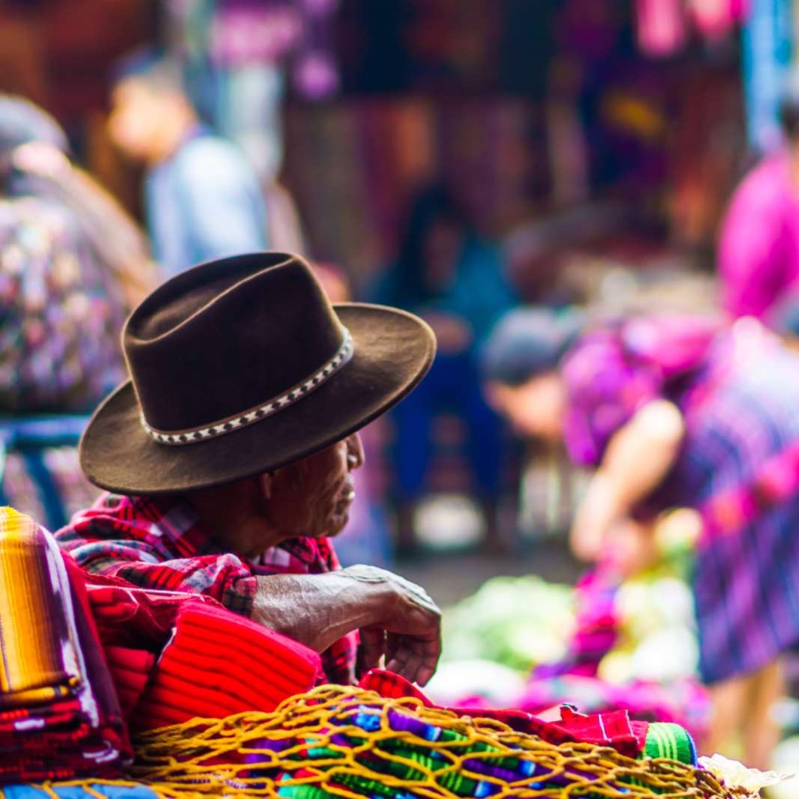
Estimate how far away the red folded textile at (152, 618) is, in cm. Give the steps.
Opposite edges: (82, 578), (222, 608)
Physical size ≈ 15.1 cm
Size in the image = √((222 − 82)² + (608 − 578)²) = 143 px
Focal length ≈ 3130 px
Distance = focal length × physical size / size in the image = 3130 × 15.1 / 143 = 330.5 cm
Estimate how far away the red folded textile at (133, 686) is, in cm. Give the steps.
Opposite edges: (106, 646), (129, 717)
Physical size ≈ 7.7 cm
Size in the image = √((129 − 106)² + (717 − 646)²) = 75 px
Distance = focal length × physical size / size in the image = 3130 × 7.7 / 75 = 321.3 cm
